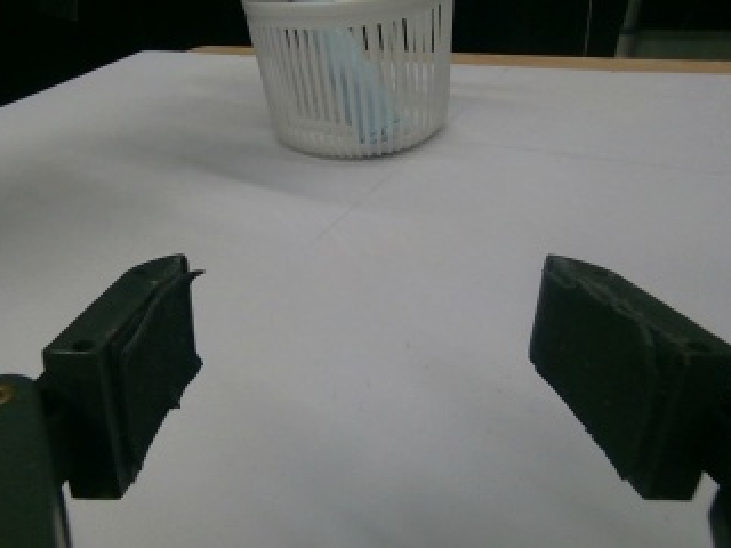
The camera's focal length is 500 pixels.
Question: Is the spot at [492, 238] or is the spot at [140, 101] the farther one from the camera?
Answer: spot at [140, 101]

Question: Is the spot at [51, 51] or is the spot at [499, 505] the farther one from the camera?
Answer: spot at [51, 51]

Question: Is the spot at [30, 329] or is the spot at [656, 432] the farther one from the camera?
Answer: spot at [30, 329]

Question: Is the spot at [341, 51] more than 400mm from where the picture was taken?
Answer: no

